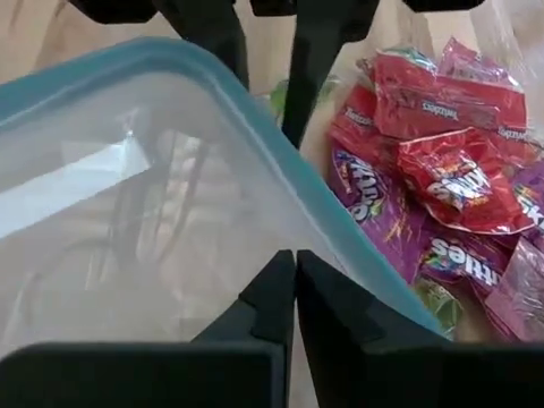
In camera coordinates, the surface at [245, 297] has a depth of 2.9 inches.
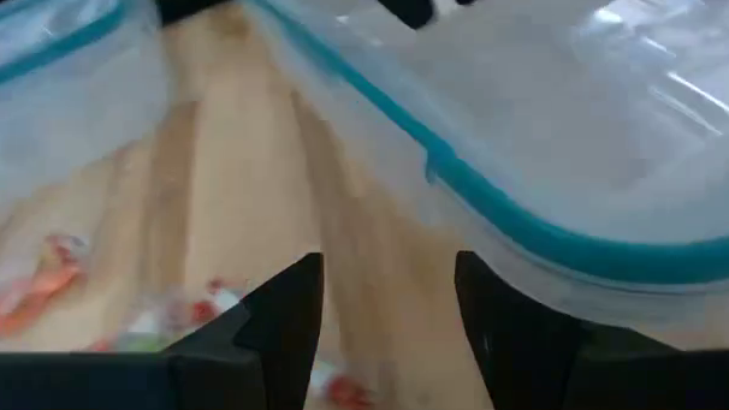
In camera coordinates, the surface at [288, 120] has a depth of 9.8 inches.
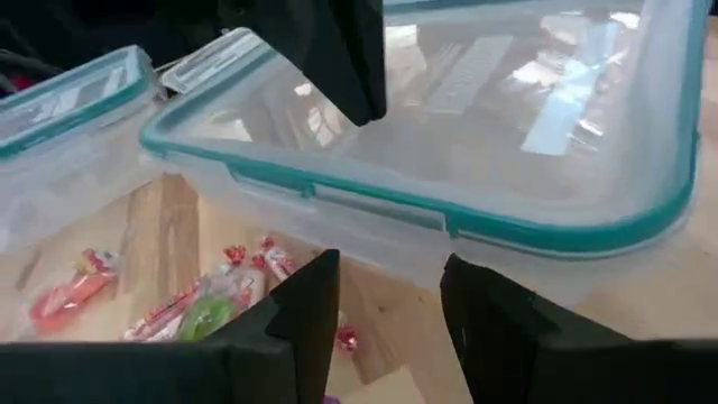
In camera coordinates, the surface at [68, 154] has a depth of 11.0 inches.
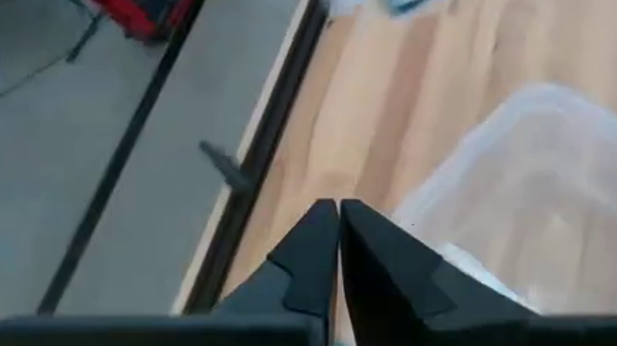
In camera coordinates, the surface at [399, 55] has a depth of 19.7 inches.
